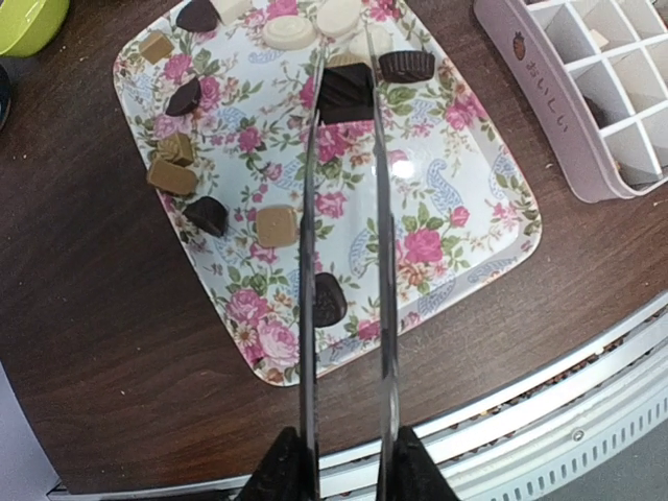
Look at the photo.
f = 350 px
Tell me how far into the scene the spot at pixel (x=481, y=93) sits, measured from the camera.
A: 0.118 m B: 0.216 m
B
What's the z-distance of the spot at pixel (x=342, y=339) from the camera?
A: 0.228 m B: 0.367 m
A
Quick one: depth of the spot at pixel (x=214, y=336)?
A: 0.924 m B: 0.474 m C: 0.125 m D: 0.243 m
D
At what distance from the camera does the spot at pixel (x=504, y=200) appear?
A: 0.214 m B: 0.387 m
A
